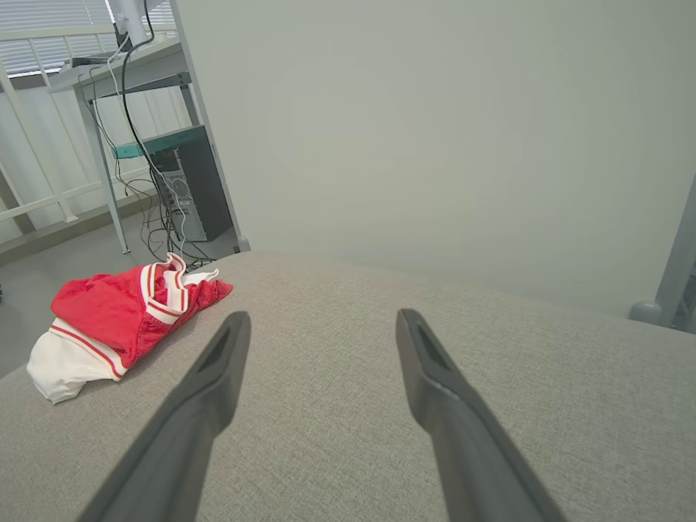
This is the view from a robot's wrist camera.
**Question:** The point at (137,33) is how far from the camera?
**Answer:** 112.7 centimetres.

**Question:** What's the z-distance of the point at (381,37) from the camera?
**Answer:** 64.9 centimetres.

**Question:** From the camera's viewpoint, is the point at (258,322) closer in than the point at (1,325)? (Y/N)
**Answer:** Y.

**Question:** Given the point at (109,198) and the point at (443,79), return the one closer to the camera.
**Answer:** The point at (443,79).

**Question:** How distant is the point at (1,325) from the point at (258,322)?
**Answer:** 191.8 centimetres.

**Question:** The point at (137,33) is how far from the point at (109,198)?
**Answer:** 93.1 centimetres.

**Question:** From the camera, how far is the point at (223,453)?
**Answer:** 26.2 centimetres.

